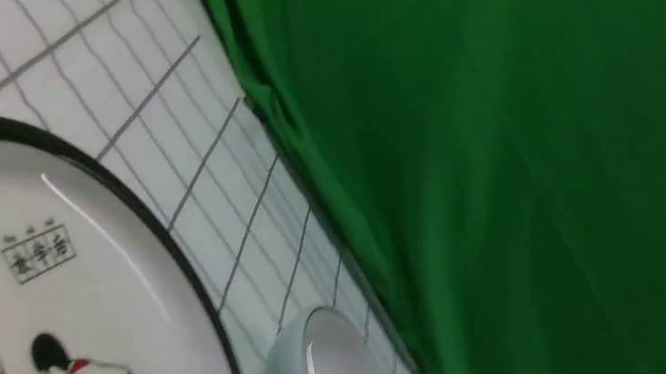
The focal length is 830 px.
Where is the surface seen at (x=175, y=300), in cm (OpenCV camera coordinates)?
(-6.5, 4.7, 34.8)

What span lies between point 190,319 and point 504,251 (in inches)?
15.19

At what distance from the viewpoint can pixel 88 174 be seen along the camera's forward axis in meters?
0.321

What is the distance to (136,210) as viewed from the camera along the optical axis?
0.338 m

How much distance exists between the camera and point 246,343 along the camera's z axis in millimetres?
430

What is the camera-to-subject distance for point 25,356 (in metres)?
0.269

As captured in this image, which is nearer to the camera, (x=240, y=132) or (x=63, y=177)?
(x=63, y=177)

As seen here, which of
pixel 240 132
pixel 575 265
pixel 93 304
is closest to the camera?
pixel 93 304

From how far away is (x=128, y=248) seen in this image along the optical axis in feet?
1.112

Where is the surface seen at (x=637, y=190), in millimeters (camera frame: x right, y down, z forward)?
(248, 2, 656)

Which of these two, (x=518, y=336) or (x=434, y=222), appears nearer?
(x=434, y=222)

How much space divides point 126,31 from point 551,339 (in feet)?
1.458

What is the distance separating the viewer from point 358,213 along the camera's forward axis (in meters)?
0.653

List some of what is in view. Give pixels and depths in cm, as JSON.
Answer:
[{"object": "cartoon plate", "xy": [14, 354], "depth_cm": 26.5}]

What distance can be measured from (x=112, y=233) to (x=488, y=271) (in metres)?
0.415

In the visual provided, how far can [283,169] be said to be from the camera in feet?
1.966

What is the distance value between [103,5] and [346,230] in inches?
10.49

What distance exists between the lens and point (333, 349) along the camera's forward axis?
1.443ft
